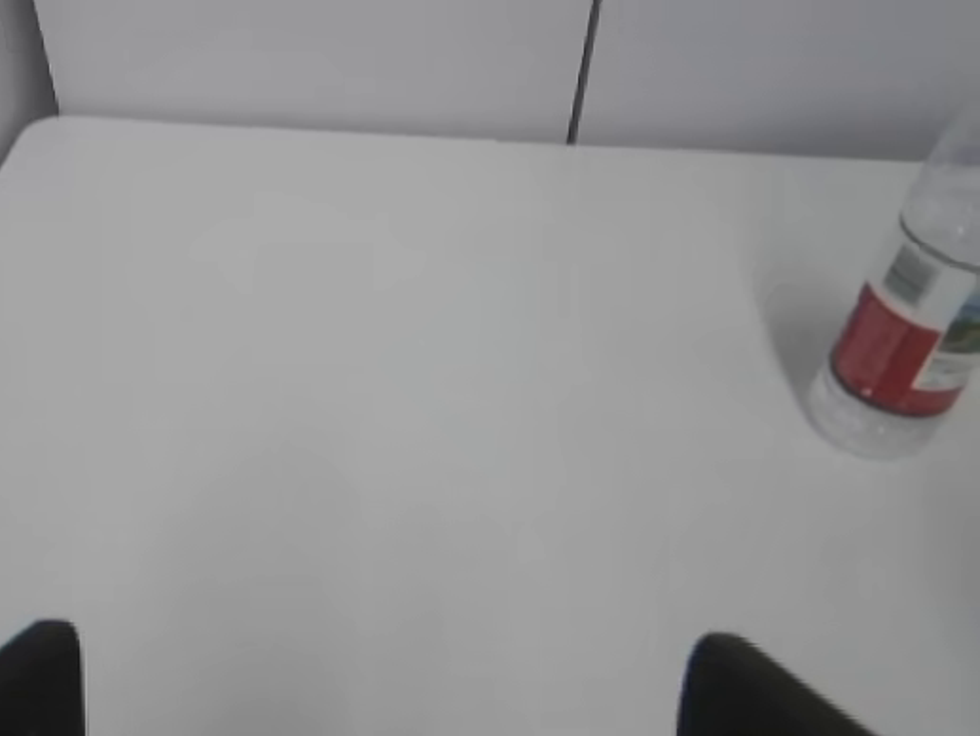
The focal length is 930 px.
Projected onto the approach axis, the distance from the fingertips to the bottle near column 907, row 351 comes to 30.2 centimeters.
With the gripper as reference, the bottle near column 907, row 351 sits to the right.
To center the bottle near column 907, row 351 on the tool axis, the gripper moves 22.9 centimeters to the right and 4.1 centimeters down.
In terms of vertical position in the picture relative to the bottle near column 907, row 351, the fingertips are further down.
